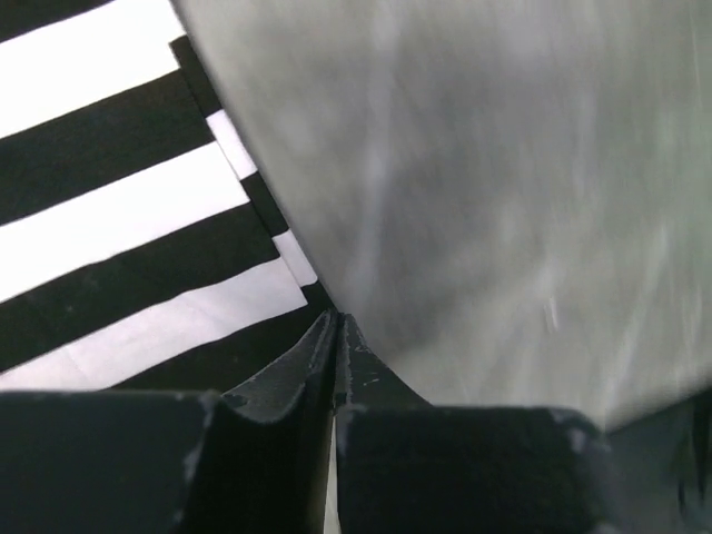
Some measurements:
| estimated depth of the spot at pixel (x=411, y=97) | 0.132 metres |
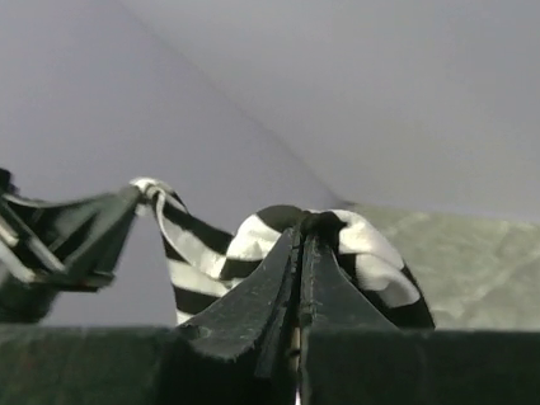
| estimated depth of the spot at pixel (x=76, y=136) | 0.765 metres |
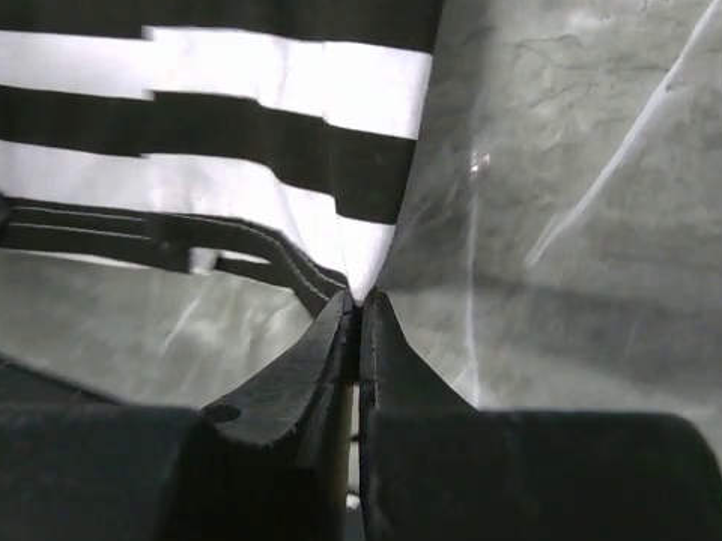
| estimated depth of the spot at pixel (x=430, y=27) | 0.136 metres |
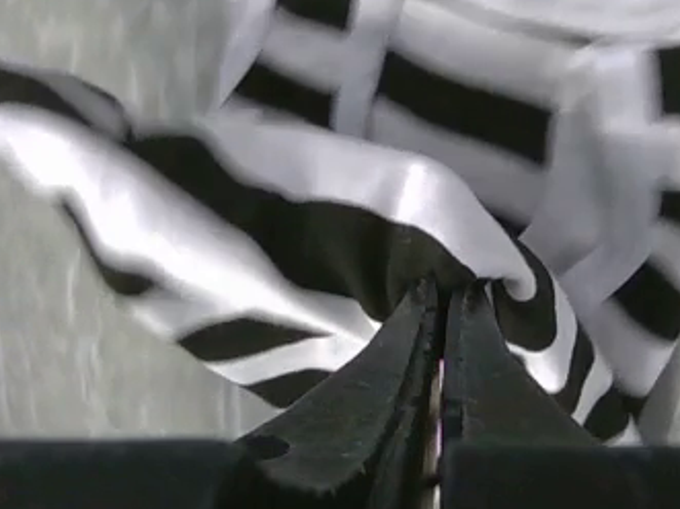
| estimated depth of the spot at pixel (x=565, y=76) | 0.208 metres |
